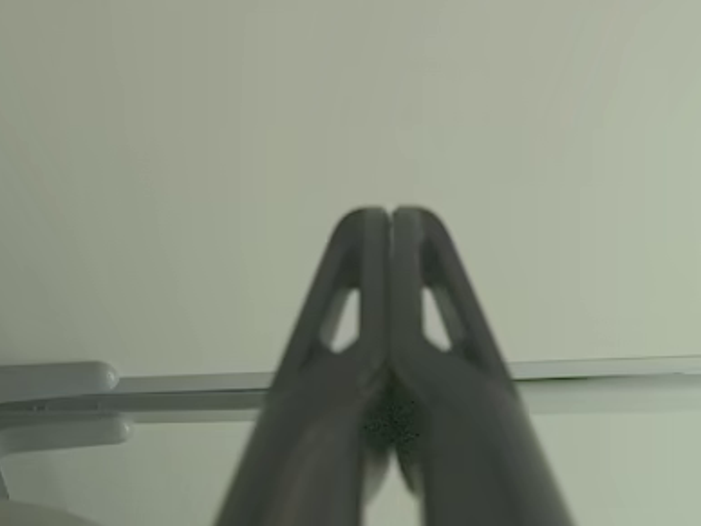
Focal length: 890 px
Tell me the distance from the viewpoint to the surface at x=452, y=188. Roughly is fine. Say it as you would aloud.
seventy-nine centimetres
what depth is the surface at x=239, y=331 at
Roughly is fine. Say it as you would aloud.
ninety-one centimetres
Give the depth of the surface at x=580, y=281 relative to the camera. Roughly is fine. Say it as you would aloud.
eighty-six centimetres
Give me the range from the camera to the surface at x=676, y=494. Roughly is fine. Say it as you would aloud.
one hundred two centimetres
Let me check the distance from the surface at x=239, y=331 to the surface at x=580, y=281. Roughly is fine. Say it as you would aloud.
thirty-five centimetres
